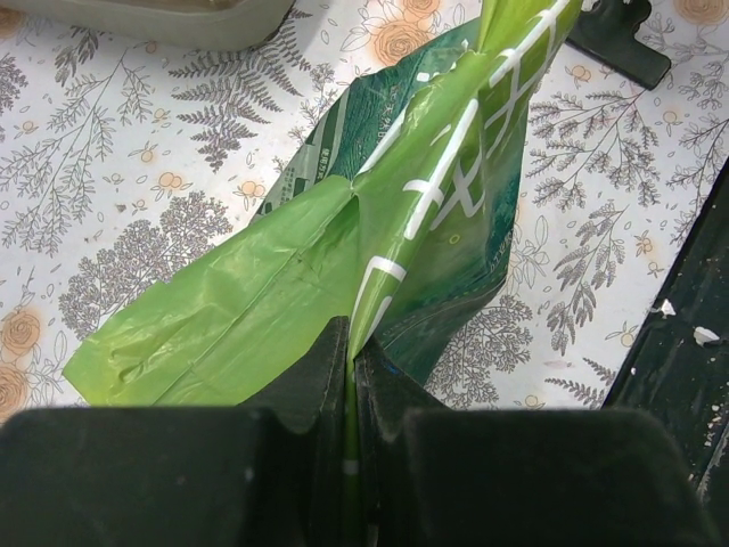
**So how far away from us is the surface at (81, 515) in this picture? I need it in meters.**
0.029

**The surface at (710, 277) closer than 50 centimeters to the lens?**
yes

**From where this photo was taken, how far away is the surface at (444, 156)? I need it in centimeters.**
11.7

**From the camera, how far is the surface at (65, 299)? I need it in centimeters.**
30.2

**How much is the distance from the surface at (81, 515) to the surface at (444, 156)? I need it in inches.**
4.3

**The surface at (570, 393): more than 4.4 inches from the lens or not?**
yes

